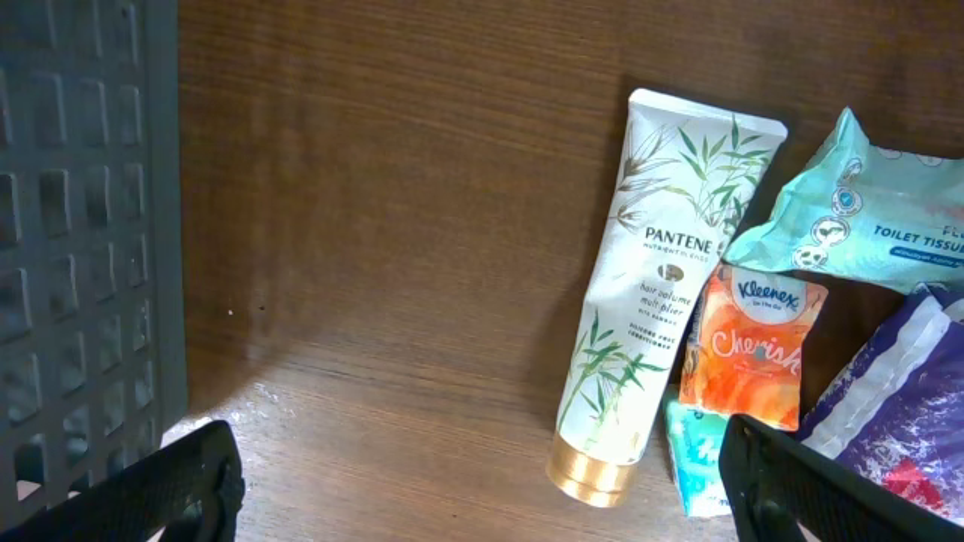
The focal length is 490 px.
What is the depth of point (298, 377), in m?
0.319
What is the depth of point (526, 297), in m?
0.285
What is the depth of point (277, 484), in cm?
34.3
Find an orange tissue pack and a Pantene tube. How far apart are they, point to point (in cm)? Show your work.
Orange tissue pack: pixel (758, 309), depth ≈ 24.0 cm
Pantene tube: pixel (698, 148), depth ≈ 23.4 cm
Difference in the image plane ≈ 8.5 cm
Depth difference = 24.0 - 23.4 = 0.6 cm
Total distance = √(difference in the image plane² + depth difference²) = √(8.5² + 0.6²) = 8.5 cm
